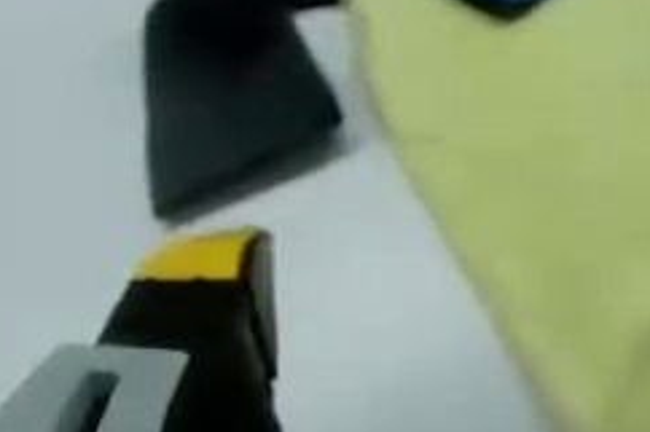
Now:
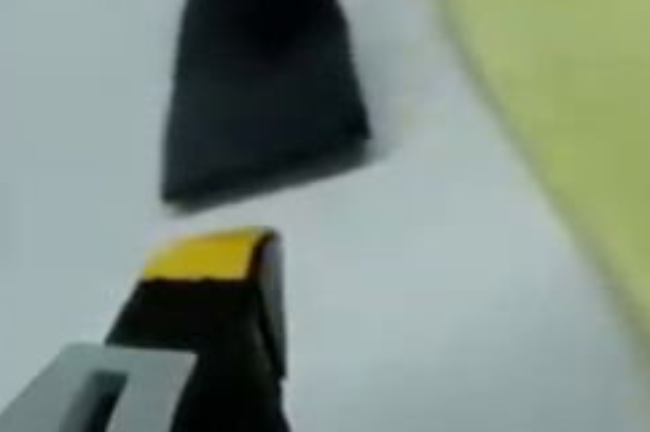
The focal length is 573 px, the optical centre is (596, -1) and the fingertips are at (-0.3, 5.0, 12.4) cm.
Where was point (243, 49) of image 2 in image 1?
[208, 72]
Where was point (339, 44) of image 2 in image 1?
[303, 58]
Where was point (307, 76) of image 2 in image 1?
[278, 86]
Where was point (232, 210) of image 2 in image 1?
[213, 219]
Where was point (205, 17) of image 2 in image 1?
[163, 50]
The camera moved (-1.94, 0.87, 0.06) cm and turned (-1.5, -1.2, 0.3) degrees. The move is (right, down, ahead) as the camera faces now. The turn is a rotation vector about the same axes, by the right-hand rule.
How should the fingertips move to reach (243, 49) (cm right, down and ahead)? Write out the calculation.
Match in image 1: (208, 72)
Lens distortion: too large to triangulate
Depth by eye ≈ 20.9 cm
Right of the camera ≈ -15.0 cm
Down from the camera ≈ 2.1 cm
Offset = (right, down, depth) − fingertips = (-15.0, 2.1, 20.9) − (-0.3, 5.0, 12.4) = (-14.7, -2.9, 8.5) cm
Would closing now pinch that exact spot? no
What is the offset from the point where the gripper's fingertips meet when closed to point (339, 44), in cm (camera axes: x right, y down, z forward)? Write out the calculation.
Match in image 1: (303, 58)
Lens distortion: too large to triangulate
Depth by eye ≈ 21.6 cm
Right of the camera ≈ -10.5 cm
Down from the camera ≈ 1.8 cm
Offset = (right, down, depth) − fingertips = (-10.5, 1.8, 21.6) − (-0.3, 5.0, 12.4) = (-10.2, -3.2, 9.2) cm
Would closing now pinch that exact spot? no
